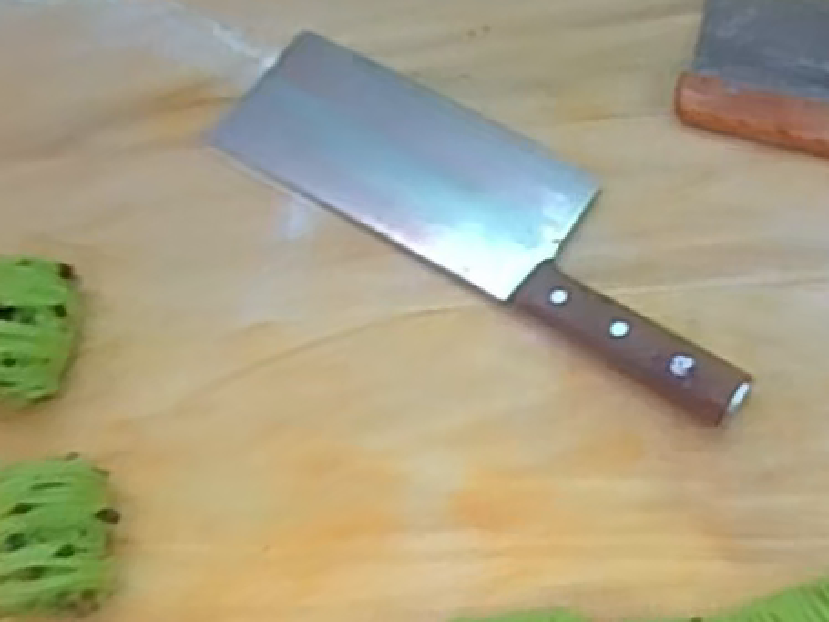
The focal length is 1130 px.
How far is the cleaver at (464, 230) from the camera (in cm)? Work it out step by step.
Edge pixels: (246, 91), (751, 379)
Physical size ≈ 30.6 cm
Apparent size = sqrt((751 - 246)^2 + (379 - 91)^2) = 581 px
Depth = focal length * physical size / apparent size = 1130 * 30.6 / 581 = 59.5 cm
